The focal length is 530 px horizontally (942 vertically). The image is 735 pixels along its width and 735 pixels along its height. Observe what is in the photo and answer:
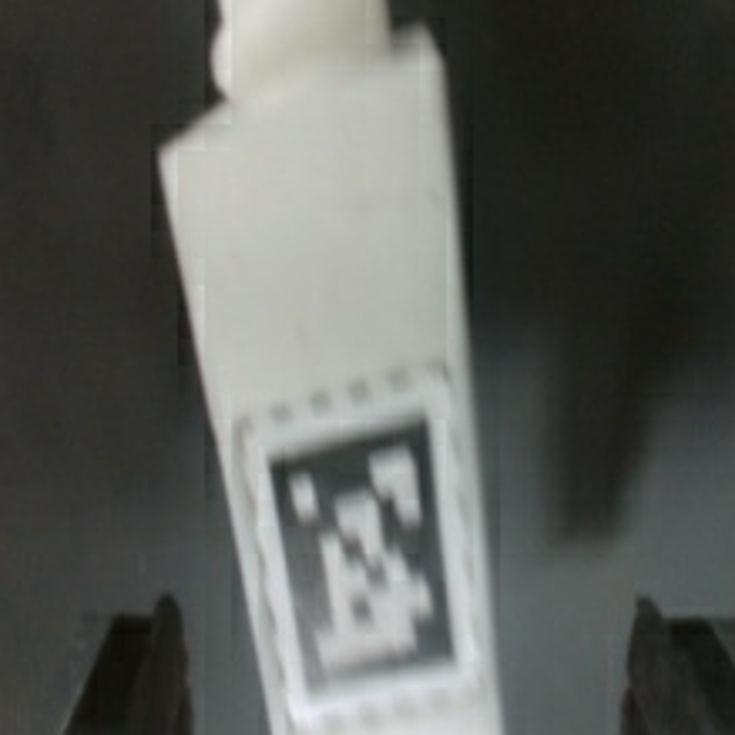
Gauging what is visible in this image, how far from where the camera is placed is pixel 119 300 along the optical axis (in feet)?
0.301

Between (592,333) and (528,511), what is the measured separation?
21 mm

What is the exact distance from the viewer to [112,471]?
3.91 inches

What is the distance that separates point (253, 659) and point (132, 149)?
59 mm

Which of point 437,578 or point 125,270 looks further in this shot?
point 125,270

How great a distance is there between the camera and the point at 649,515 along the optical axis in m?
0.096

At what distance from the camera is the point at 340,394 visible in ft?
0.201

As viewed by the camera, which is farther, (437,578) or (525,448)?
(525,448)

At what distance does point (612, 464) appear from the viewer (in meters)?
0.094

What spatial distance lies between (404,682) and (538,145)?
0.163ft

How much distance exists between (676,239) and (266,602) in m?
0.071

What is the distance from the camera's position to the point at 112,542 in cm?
10.2

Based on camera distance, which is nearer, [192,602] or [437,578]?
[437,578]

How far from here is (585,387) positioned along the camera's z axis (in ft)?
0.299

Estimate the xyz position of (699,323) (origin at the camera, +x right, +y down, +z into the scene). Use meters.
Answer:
(0.055, -0.004, 0.088)

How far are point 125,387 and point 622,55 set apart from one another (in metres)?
0.088

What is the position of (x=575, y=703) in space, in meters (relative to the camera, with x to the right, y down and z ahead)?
(0.041, 0.038, 0.106)

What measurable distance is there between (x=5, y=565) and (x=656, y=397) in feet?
0.403

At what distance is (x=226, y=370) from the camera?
0.061 meters

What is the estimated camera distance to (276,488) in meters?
0.064

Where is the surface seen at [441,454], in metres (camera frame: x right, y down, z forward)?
(0.009, 0.006, 0.062)
